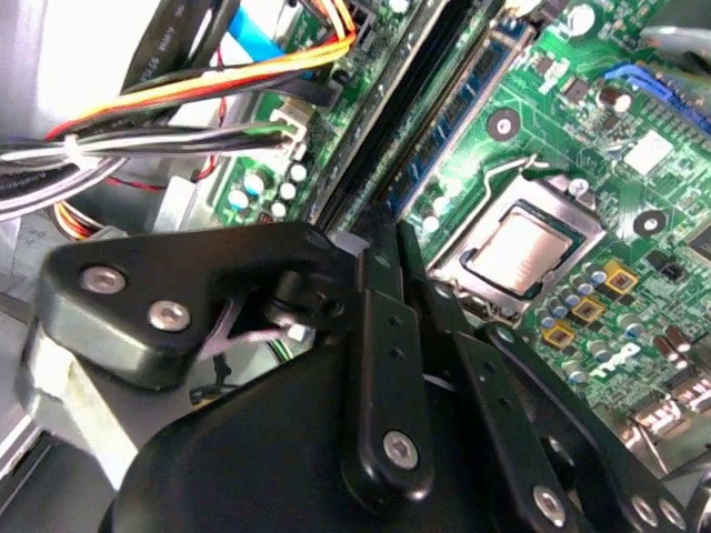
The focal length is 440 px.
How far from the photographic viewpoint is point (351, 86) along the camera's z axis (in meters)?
0.155

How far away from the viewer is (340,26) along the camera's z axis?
0.385 feet

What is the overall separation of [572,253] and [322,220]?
10.3 cm

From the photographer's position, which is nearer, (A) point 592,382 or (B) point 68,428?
(B) point 68,428

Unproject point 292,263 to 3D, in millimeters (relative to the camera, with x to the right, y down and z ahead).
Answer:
(-15, 0, 106)

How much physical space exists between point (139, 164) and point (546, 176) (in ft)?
0.562

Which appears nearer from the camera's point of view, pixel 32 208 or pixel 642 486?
pixel 642 486

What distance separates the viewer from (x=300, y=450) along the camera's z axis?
2.58 inches

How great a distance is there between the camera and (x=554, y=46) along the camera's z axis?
0.473ft

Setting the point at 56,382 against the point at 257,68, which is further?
the point at 257,68

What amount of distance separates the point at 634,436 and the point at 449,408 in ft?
0.661

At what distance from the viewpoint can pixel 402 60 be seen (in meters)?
0.142

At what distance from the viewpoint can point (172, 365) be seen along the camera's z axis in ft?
0.232

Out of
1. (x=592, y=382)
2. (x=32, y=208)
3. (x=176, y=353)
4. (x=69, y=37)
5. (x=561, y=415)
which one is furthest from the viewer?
(x=592, y=382)

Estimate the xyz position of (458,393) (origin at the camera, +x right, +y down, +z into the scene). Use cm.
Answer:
(2.2, 2.8, 9.3)

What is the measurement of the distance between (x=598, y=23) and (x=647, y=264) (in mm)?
101

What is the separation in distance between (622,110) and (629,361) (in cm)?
13.2

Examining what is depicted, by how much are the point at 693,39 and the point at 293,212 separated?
0.131 metres

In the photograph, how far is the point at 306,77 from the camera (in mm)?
126

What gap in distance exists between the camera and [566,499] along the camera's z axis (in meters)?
0.070

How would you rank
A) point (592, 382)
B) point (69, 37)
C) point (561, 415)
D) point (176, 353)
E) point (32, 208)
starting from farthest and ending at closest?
point (592, 382)
point (69, 37)
point (32, 208)
point (561, 415)
point (176, 353)

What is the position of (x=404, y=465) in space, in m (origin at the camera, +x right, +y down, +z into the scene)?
(0.007, 0.029, 0.063)

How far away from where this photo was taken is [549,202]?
0.168 m
